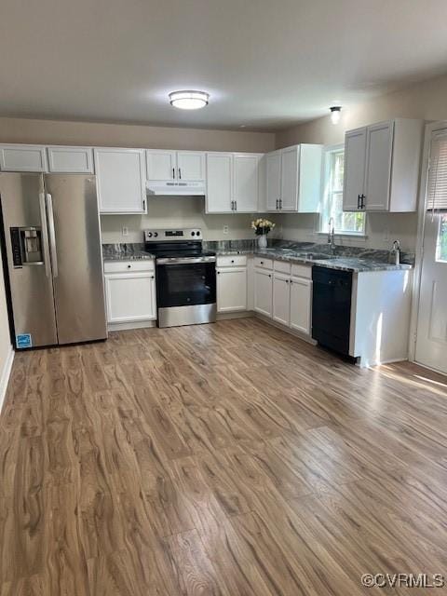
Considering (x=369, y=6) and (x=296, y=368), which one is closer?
(x=369, y=6)

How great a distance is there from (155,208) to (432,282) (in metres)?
3.54

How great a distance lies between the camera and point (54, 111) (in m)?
4.61

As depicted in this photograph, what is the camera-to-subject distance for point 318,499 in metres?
2.17

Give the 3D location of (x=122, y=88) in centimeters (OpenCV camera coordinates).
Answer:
(-89, -184, 379)

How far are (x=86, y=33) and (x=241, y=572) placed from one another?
9.76 feet

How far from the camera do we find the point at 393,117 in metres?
4.09

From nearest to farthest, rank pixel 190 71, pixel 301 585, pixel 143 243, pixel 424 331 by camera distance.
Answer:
1. pixel 301 585
2. pixel 190 71
3. pixel 424 331
4. pixel 143 243

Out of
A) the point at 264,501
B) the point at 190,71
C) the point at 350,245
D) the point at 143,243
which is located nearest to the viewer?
the point at 264,501

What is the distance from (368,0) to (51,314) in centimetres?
394

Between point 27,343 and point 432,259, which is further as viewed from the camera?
point 27,343

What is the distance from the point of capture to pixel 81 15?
7.77 ft

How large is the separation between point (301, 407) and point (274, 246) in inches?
141

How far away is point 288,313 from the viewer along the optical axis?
4988 mm

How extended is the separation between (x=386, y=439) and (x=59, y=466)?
1995 millimetres

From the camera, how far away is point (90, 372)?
13.1ft

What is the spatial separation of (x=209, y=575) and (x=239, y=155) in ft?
16.5

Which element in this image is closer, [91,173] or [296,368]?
[296,368]

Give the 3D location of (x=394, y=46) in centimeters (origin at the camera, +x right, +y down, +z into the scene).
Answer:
(113, -167, 286)

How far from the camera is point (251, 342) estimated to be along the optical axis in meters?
4.88

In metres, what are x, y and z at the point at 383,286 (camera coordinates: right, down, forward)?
(1.46, -0.11, 3.94)

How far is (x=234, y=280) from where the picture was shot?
5.76m

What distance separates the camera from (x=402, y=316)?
409cm
